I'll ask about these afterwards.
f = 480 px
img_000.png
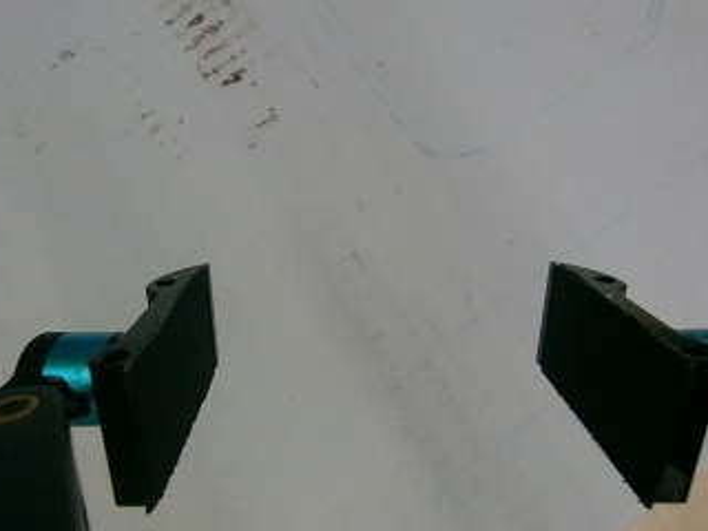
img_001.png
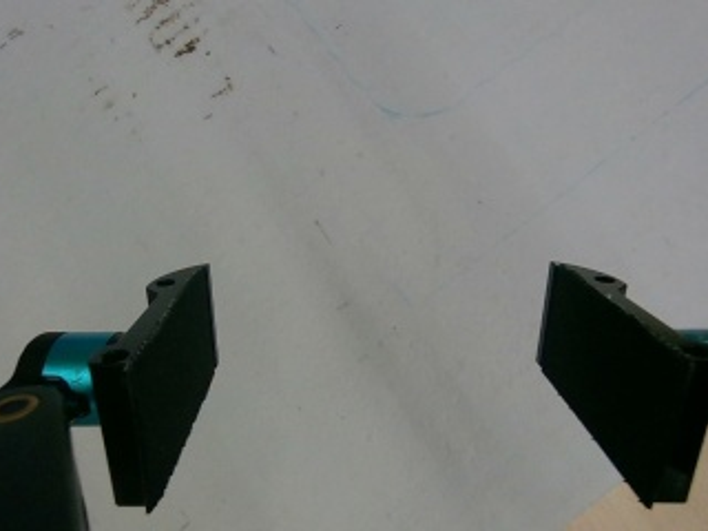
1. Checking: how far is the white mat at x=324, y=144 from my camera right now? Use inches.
10 inches
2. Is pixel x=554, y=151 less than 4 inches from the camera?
No
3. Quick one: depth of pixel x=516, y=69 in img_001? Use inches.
10 inches
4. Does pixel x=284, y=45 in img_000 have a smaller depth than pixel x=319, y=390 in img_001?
No
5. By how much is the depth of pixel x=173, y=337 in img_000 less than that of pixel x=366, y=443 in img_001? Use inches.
6 inches
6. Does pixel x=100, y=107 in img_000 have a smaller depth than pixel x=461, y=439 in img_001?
No
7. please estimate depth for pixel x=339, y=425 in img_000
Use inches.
10 inches
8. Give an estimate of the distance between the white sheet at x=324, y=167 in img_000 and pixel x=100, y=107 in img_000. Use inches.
5 inches
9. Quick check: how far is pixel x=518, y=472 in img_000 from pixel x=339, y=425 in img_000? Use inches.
4 inches
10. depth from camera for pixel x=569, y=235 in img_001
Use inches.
10 inches
